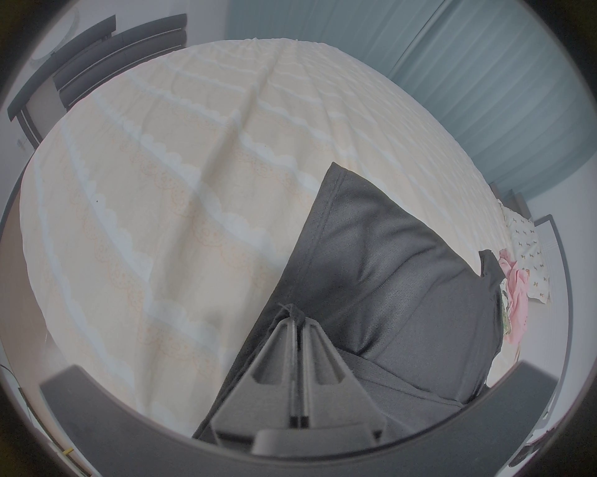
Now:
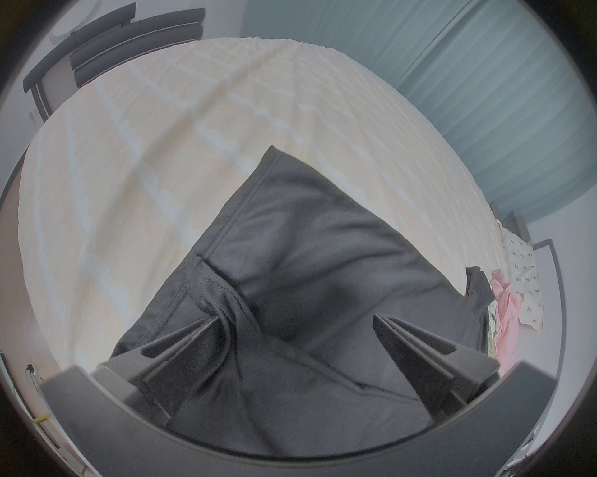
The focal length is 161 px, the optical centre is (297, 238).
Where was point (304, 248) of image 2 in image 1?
[374, 256]
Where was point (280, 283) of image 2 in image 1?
[364, 290]
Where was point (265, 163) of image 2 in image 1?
[332, 180]
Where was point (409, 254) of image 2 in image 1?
[440, 247]
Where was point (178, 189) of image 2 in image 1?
[249, 212]
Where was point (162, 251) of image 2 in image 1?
[252, 280]
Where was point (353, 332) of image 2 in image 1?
[413, 319]
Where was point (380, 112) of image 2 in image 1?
[390, 109]
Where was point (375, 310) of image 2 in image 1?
[424, 298]
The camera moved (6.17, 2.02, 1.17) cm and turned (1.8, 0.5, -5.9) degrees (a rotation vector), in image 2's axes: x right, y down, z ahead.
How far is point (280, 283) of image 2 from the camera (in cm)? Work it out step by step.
In image 1: (364, 290)
Lens distortion: small
With the camera's turn undone = (364, 290) rotated by (-1.8, -0.5, 5.9) degrees = (357, 302)
Shift in x = 357 - 280 = 77 px
Pixels from centre = 357 - 297 = 60 px
Depth = (focal length × move right - pixels from centre × move ahead) / shift = (161 × 6.17 - 60 × 1.17) / 77 = (993.37 - 70.2) / 77 = 923.17 / 77 = 12.0 cm
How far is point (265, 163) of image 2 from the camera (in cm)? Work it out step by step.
In image 1: (332, 180)
Lens distortion: small
With the camera's turn undone = (332, 180) rotated by (-1.8, -0.5, 5.9) degrees = (336, 190)
Shift in x = 336 - 265 = 71 px
Pixels from centre = 336 - 297 = 39 px
Depth = (focal length × move right - pixels from centre × move ahead) / shift = (161 × 6.17 - 39 × 1.17) / 71 = (993.37 - 45.63) / 71 = 947.74 / 71 = 13.3 cm
